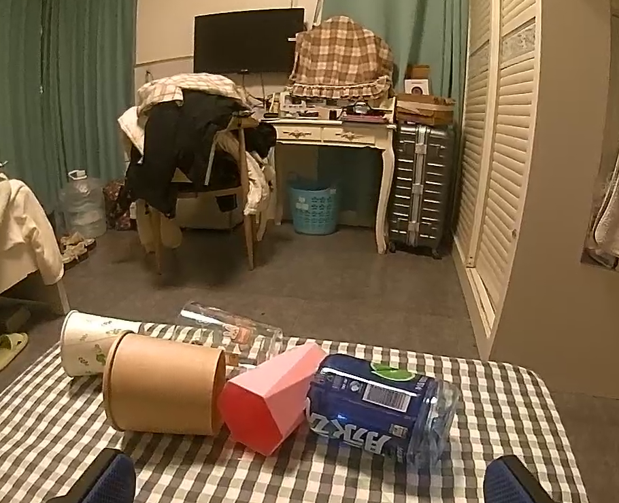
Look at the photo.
Prompt: What's the distance to the point at 342,253 from the camera position, in metres? Tell me briefly.
Response: 2.28 m from the camera.

Prompt: The point at 442,2 and the point at 504,154: which is further from the camera? Tell me briefly.
Response: The point at 442,2 sits farther back.

Prompt: For my depth test, please say which of the point at 506,107 and the point at 99,144 is the farther object. Tell me briefly.
Response: It would be the point at 99,144.

Prompt: How far from the camera would you say the point at 582,285 is, in metres? Tell me briefly.
Response: Its depth is about 1.01 m.

